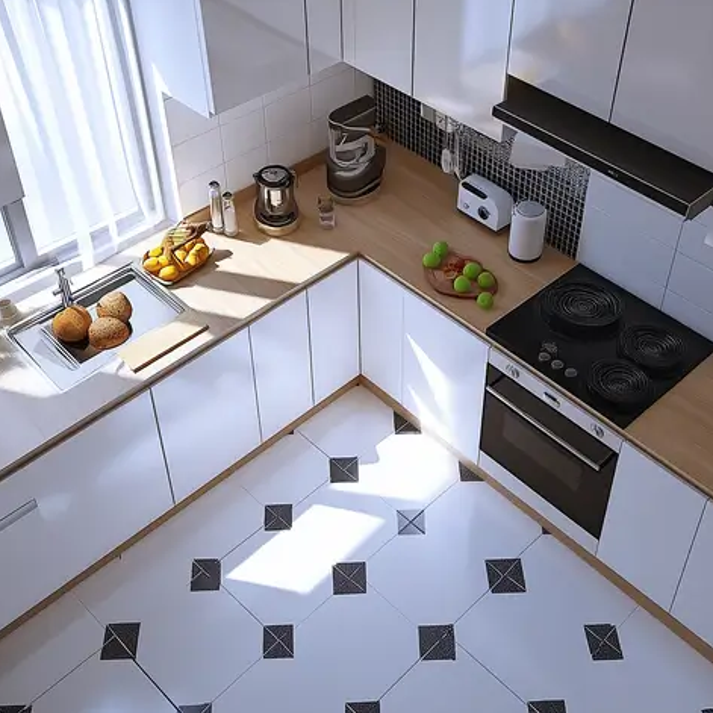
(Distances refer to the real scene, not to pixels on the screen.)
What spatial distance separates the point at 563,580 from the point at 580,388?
81 centimetres

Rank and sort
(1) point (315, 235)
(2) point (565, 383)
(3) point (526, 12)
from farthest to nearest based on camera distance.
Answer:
(1) point (315, 235), (2) point (565, 383), (3) point (526, 12)

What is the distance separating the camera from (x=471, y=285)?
378 centimetres

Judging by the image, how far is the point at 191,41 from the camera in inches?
130

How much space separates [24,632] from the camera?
3.68m

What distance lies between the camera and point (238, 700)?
347 cm

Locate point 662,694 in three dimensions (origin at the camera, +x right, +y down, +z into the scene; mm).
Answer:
(1026, 1132, 3437)

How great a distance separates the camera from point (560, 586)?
376cm

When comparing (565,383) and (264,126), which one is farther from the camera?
(264,126)

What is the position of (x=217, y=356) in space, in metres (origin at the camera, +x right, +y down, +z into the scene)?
(-0.50, 0.00, 3.71)

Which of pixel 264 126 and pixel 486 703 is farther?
pixel 264 126

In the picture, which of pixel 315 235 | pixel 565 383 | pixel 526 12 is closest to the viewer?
pixel 526 12

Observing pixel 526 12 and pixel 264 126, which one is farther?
pixel 264 126

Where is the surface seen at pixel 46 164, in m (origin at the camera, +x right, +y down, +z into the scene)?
(-1.08, -0.67, 3.57)

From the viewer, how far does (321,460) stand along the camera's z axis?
4.20 m

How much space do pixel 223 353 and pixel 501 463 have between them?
1.14 m

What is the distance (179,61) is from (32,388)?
1209mm

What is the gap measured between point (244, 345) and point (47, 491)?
86 centimetres

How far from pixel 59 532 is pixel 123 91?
1564 mm

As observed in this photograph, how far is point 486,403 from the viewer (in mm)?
3797

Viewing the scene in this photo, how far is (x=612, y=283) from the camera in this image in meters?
3.77

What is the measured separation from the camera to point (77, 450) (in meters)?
3.42

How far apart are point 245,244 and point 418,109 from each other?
934mm
